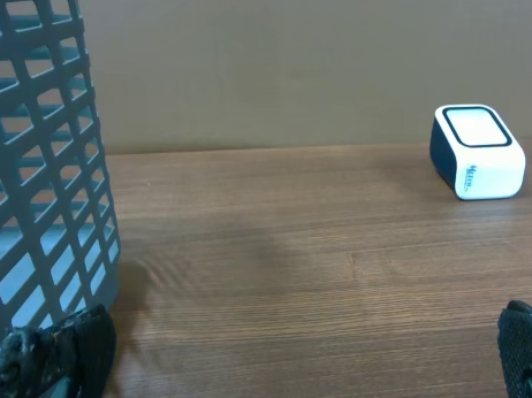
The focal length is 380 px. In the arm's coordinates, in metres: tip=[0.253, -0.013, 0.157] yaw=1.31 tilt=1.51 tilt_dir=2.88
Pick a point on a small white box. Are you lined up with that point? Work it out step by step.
Small white box: pixel (477, 155)
Going straight down, the gripper lands: below the picture
Gap right in the picture ≈ 0.201 m
Gap up in the picture ≈ 0.345 m
Picture right, in the arm's axes = (cos(yaw), sin(yaw)) = (cos(1.31), sin(1.31)) = (0.258, 0.966)
Picture up, in the arm's axes = (-sin(yaw), cos(yaw)) = (-0.966, 0.258)
Move = gap right × picture right + gap up × picture up = 0.201 × (0.258, 0.966) + 0.345 × (-0.966, 0.258) = (-0.281, 0.283) m
Goal = tip + move = (0.253, -0.013) + (-0.281, 0.283) = (-0.028, 0.270) m
Length of the move = √((-0.281)² + 0.283²) = 0.399 m
Lined up (within 0.02 m)? 0.399 ≥ 0.02, so no
